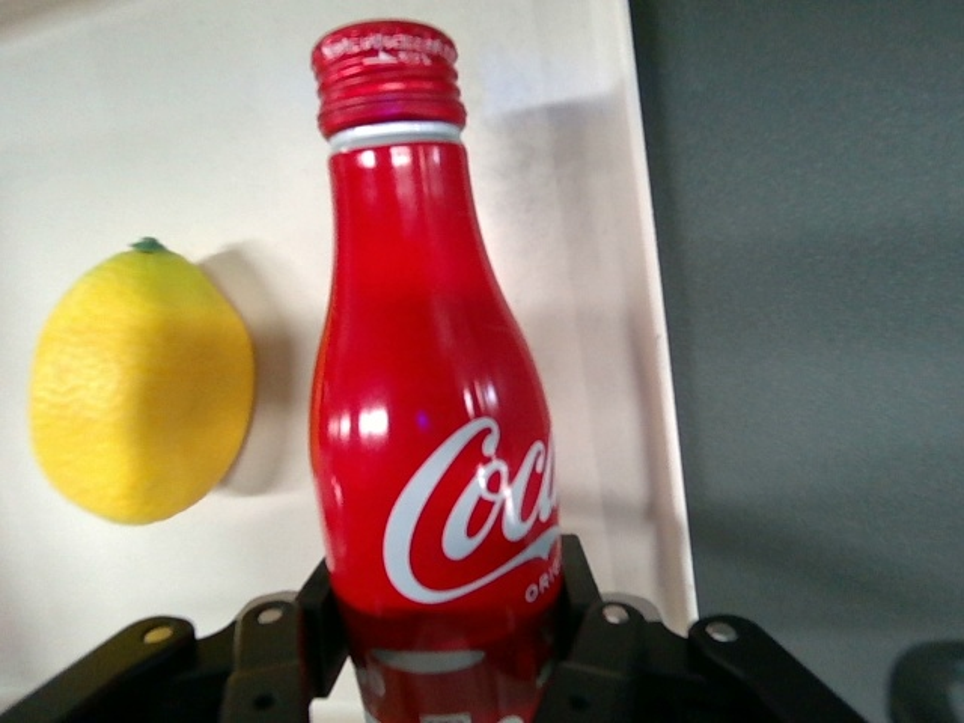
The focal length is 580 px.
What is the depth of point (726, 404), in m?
0.170
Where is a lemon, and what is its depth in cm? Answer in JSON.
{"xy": [137, 384], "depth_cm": 15.3}
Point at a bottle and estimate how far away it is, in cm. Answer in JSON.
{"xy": [430, 407], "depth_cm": 10.3}
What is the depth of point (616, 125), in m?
0.164
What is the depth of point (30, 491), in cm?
24.0
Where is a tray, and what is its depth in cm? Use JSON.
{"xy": [196, 136], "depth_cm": 19.5}
